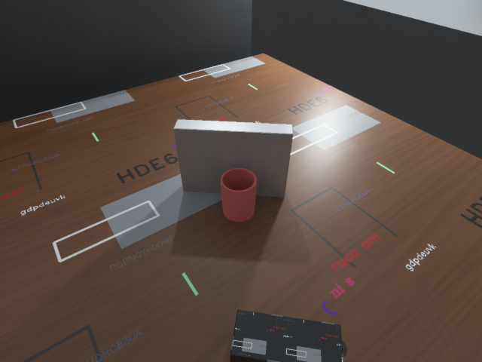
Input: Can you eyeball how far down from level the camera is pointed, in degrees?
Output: 42 degrees.
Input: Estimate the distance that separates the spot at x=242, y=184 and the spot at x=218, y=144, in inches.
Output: 2.8 inches.
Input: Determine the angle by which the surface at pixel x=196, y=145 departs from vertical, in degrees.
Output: 0 degrees.
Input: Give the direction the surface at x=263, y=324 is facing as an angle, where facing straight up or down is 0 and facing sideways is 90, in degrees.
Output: 0 degrees.
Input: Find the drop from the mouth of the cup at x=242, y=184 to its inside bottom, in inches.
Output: 2.0 inches.
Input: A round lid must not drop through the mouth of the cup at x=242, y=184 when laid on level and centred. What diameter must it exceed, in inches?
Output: 1.7 inches.
